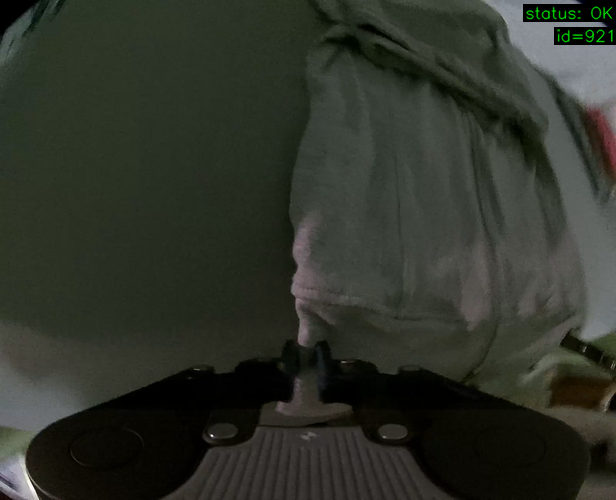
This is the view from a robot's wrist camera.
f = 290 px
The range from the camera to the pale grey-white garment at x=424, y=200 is 194 millimeters.
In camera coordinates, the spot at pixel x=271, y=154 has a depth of 163 millimeters.
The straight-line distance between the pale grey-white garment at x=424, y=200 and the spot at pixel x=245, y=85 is 151 millimeters.
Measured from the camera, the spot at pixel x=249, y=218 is 156 millimeters away.
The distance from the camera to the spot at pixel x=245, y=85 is 162 millimeters.
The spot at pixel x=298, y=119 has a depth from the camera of 172 millimeters.
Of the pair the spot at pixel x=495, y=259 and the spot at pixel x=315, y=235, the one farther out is the spot at pixel x=495, y=259.
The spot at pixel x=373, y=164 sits 181 millimeters from the camera.
